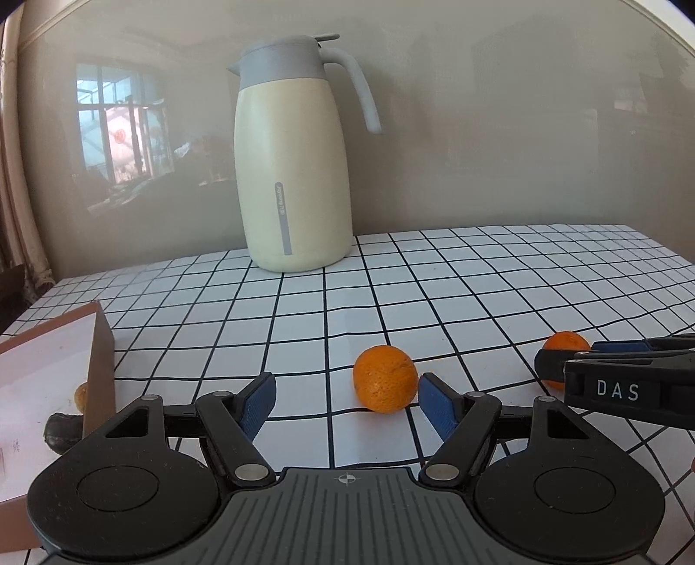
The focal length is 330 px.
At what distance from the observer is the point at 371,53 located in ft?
1.186

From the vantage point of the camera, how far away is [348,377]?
0.213 m

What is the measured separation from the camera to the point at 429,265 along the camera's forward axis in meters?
0.358

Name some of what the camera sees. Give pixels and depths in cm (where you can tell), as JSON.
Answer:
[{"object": "small fruit", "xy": [81, 396]}, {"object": "cream thermos jug", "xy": [293, 173], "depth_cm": 31.1}, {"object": "brown cardboard box", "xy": [52, 378]}]

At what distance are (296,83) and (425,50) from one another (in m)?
0.232

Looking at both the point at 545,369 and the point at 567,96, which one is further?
the point at 567,96

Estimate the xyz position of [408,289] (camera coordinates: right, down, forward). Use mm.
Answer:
(59, -11, 311)

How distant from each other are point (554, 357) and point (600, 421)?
0.186 feet

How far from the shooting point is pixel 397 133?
42.0 cm

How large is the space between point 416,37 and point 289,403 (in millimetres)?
491

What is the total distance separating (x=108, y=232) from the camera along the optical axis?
451 millimetres

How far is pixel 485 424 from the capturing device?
0.078 m

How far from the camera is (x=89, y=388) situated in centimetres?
14.3

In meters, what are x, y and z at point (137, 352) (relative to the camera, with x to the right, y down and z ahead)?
(-0.190, 0.047, 0.248)

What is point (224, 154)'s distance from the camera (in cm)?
41.8

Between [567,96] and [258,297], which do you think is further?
[567,96]

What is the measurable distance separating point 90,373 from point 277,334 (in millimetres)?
152

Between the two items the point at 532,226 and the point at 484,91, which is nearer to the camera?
the point at 484,91
